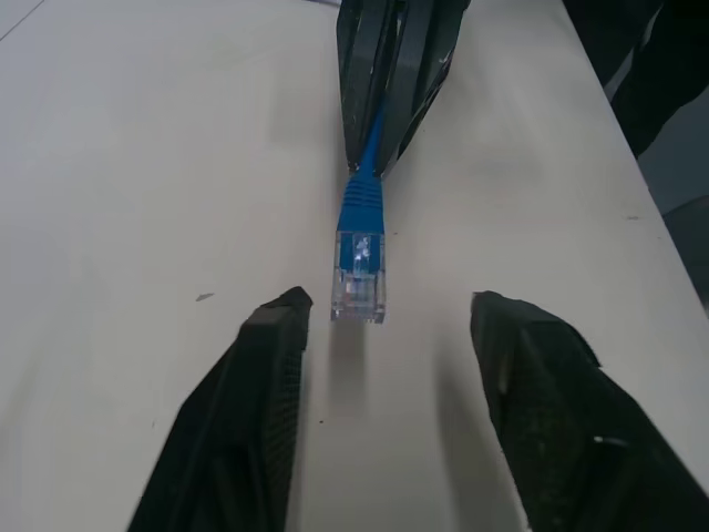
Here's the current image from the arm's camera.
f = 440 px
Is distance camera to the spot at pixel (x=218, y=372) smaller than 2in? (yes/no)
No
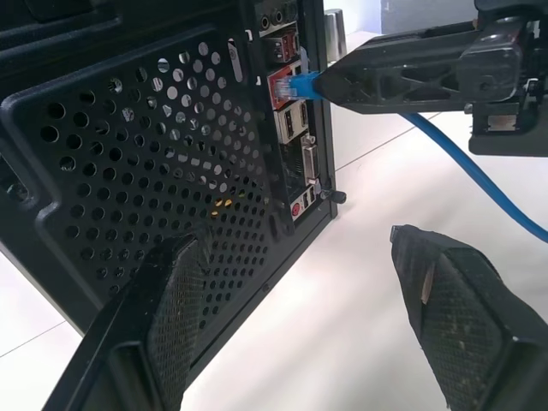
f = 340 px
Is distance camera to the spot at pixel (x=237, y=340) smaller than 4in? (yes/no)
No
